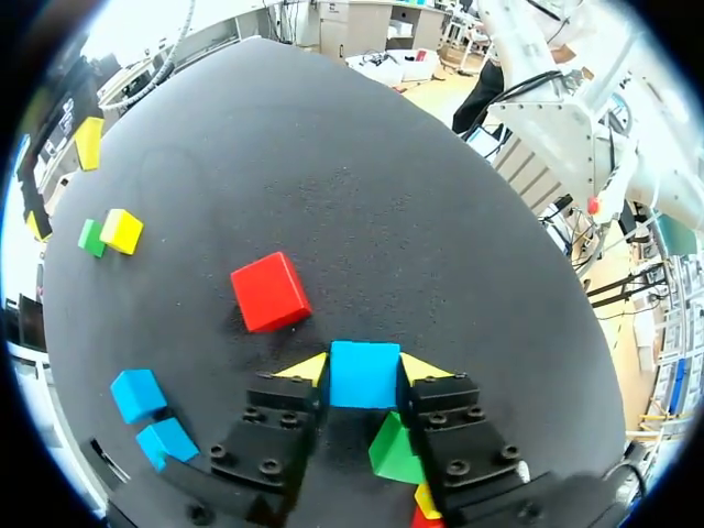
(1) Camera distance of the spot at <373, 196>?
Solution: 0.156 metres
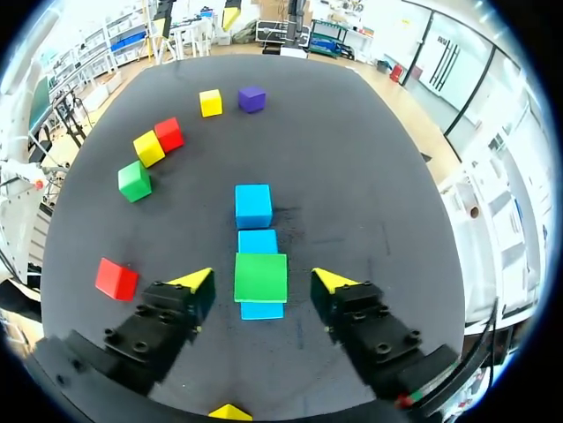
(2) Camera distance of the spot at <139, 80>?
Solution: 0.292 metres
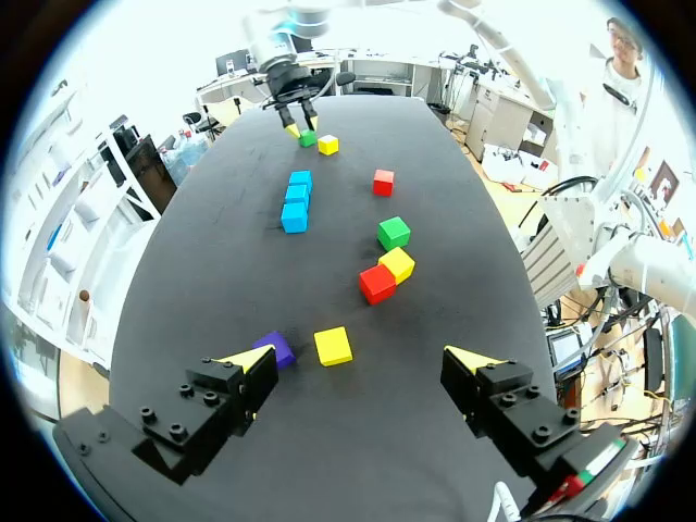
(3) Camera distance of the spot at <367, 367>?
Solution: 0.223 metres
